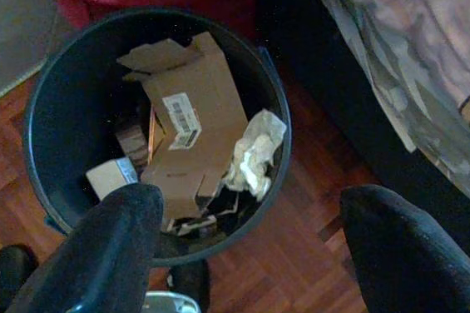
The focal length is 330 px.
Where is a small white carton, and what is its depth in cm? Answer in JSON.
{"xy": [111, 175], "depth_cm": 43.7}
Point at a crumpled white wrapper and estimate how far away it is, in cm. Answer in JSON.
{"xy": [255, 153], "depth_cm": 39.8}
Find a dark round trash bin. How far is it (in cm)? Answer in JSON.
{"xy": [46, 104], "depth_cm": 37.7}
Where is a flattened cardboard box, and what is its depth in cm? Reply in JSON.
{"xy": [189, 137], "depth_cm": 50.0}
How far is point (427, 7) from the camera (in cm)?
31.4
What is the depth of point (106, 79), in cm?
46.2
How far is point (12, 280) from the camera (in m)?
0.601
